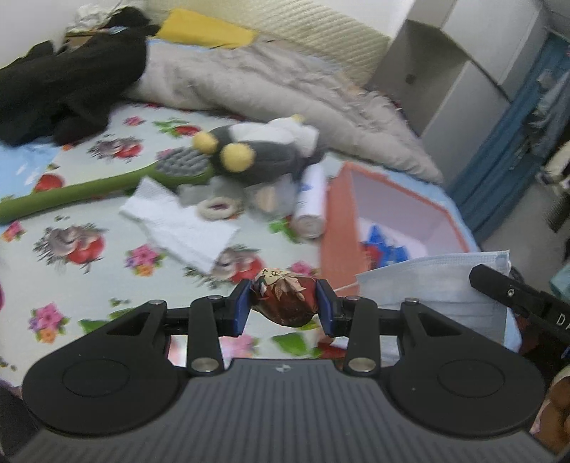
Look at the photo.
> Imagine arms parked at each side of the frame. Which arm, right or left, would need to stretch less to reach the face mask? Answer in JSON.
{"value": "right"}
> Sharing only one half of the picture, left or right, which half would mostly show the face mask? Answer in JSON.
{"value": "right"}
